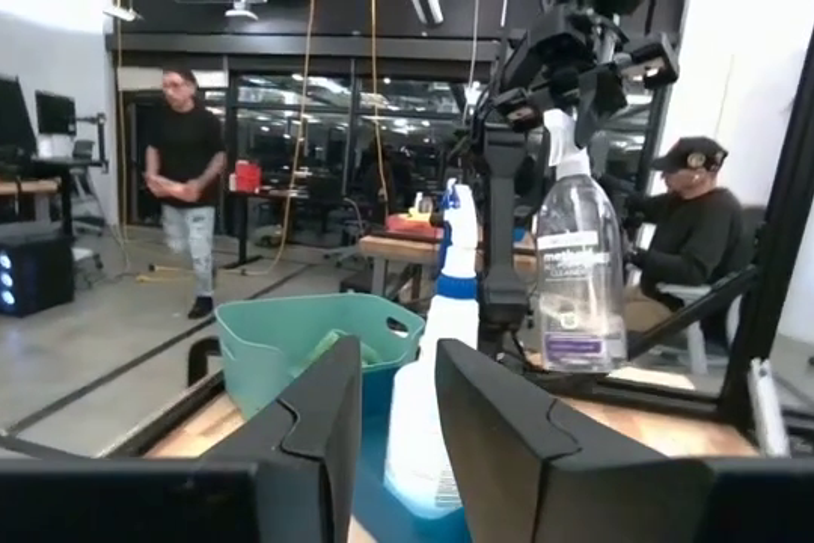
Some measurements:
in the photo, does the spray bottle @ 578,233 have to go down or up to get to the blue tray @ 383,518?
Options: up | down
down
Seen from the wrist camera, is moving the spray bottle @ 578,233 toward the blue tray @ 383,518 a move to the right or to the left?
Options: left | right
left
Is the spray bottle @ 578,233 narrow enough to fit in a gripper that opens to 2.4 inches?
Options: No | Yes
No
